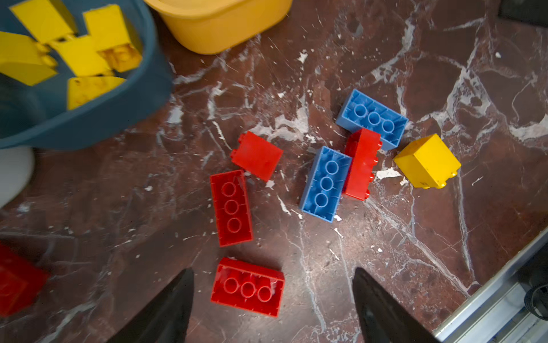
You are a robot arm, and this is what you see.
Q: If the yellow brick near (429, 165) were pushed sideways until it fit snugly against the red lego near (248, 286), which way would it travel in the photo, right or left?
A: left
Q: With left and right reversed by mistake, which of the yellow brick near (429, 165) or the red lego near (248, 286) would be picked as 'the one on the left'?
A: the yellow brick
